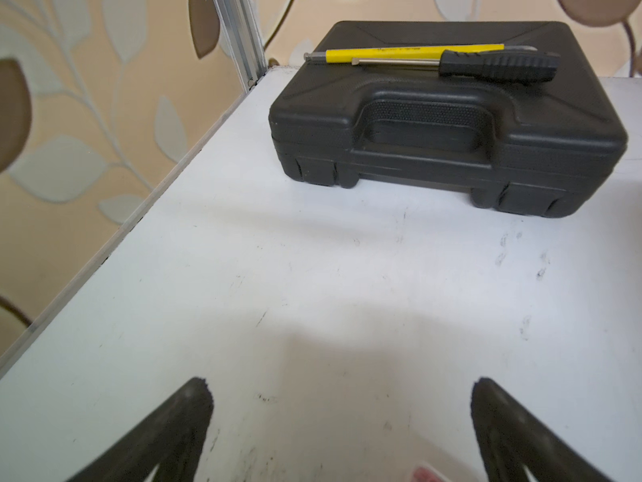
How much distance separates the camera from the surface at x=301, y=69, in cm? 23.1 cm
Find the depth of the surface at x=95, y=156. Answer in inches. 11.0 in
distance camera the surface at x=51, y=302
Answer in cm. 26.6 cm
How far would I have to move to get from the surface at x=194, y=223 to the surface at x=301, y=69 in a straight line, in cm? 15.4 cm
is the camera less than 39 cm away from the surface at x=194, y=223 yes
